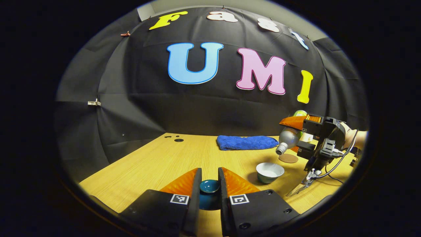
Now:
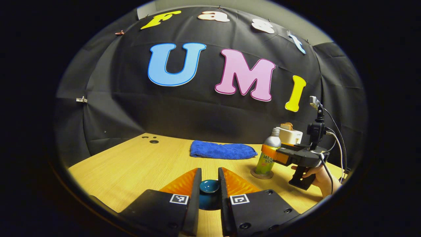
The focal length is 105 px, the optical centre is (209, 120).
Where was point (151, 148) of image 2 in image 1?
[179, 146]
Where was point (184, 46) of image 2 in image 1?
[202, 45]
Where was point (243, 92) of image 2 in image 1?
[261, 87]
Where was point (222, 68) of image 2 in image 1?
[241, 65]
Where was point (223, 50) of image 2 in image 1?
[239, 49]
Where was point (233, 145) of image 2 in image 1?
[255, 137]
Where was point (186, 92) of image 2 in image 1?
[208, 89]
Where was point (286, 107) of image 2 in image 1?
[298, 99]
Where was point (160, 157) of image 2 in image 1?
[192, 154]
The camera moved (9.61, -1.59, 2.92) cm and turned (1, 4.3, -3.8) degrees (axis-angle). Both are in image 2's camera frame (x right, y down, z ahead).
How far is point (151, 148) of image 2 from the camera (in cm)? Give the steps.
Same point in image 1: (179, 146)
Lens distortion: too large to triangulate
Depth by eye ~ 46.0 cm
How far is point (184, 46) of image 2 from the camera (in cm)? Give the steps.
Same point in image 1: (202, 45)
Lens distortion: too large to triangulate
Depth by eye ~ 45.7 cm
